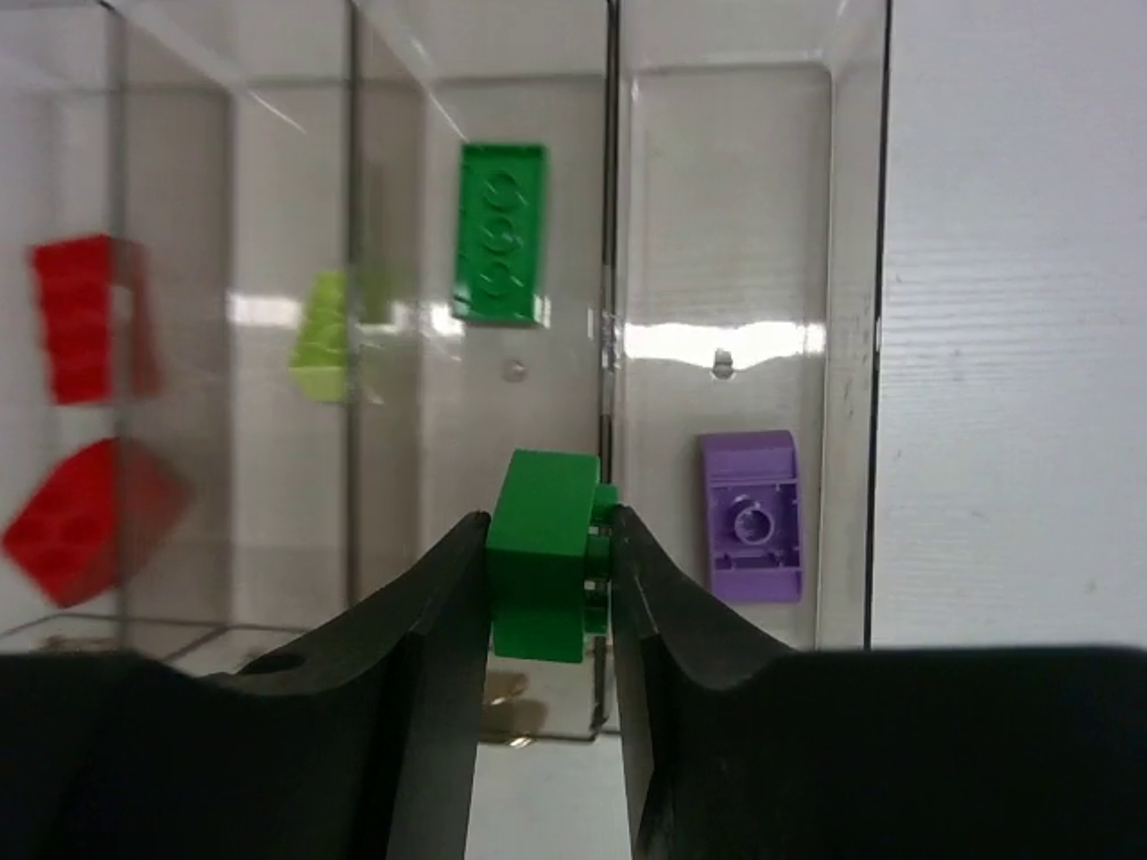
Operator: To push the red lego brick at pixel column 61, row 538 toward the purple brick at pixel column 750, row 466, which side of the red lego brick at pixel column 61, row 538 does my hand go on, left or right, from the camera's view? Answer in JSON.
Robot: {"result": "left"}
Operator: Which way does the green brick at pixel column 504, row 174 slide in the picture if it's pulled away from the purple brick at pixel column 750, row 466, left or right? Answer in JSON.
Robot: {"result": "left"}
Operator: To hold on to the red lego brick at pixel column 61, row 538 for as long as possible while panning, which way should the camera go, left or right? Answer in JSON.
Robot: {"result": "left"}
